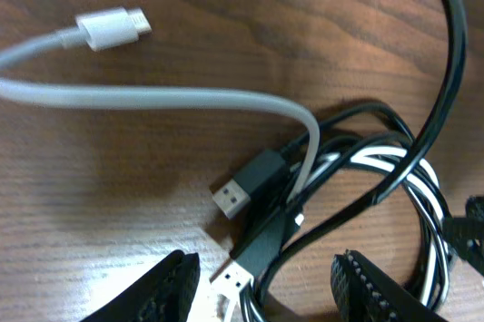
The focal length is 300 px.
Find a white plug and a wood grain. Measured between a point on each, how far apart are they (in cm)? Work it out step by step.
White plug: pixel (113, 26), depth ≈ 10.3 cm
Wood grain: pixel (94, 178), depth ≈ 11.3 cm
Difference in the image plane ≈ 5.5 cm
Depth difference = 11.3 − 10.3 = 1.0 cm
Straight-line distance = √(difference in the image plane² + depth difference²) = √(5.5² + 1.0²) = 5.6 cm
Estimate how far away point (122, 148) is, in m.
0.115
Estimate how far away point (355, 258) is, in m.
0.088
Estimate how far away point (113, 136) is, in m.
0.113
